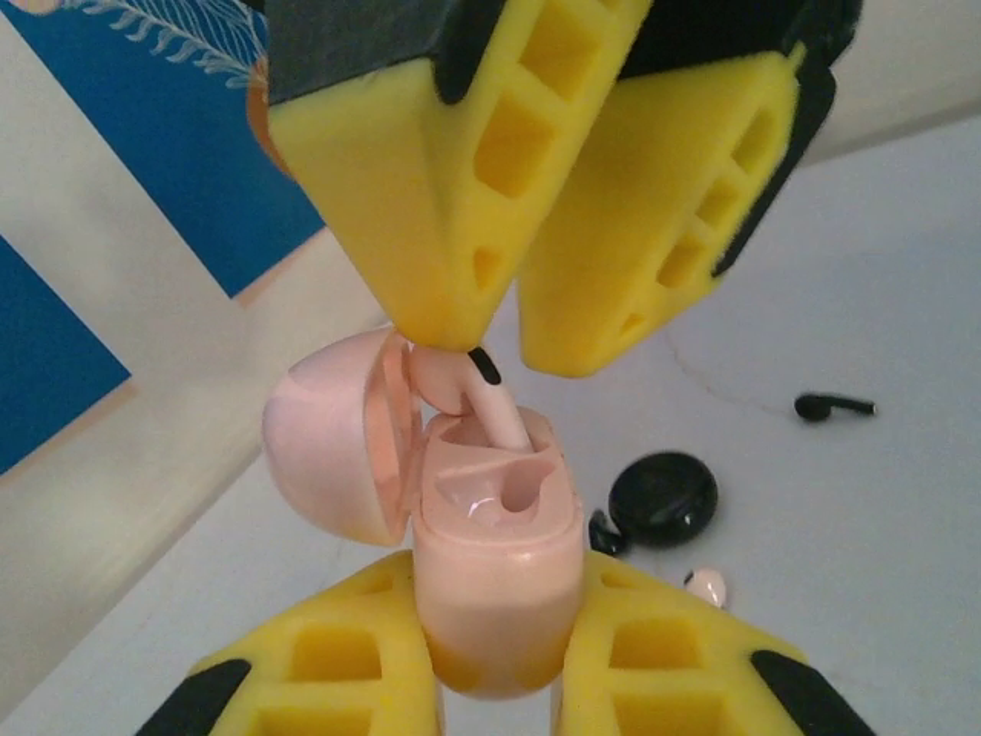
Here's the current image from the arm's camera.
Query: Where the lid seen at (342, 420) currently is, that's where the pink earbud seen at (457, 384) should go; what's the move in the camera's left/right, up/down and forward/back directions?
Result: 1.3 centimeters left / 0.4 centimeters down / 1.6 centimeters back
Query: To end up at the black earbud seen at (813, 407), should the pink charging case seen at (498, 537) be nudged left or right?
Result: right
Query: The gripper's maximum opening is 0.9 centimeters. Is the lid narrow enough to go between the fingers? (yes/no)
Result: no
Query: The lid is fixed. To meet it, should the black earbud seen at (813, 407) go farther from the camera or closer to the camera? Reply with one of those two words.
Result: closer
Query: Using the pink charging case seen at (498, 537) as the baseline, is the black earbud seen at (813, 407) farther from the camera or closer to it?
Result: farther
